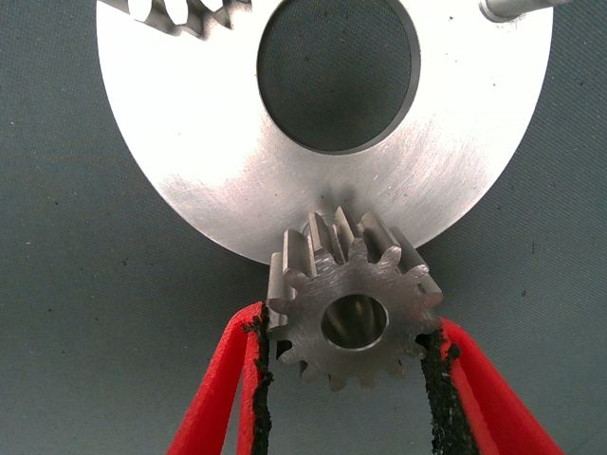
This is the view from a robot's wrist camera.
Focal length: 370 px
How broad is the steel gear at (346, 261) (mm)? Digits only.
37

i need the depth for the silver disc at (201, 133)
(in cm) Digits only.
11.2

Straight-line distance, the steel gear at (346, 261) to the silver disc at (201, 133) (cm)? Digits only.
6.3

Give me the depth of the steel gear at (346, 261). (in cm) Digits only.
8.0

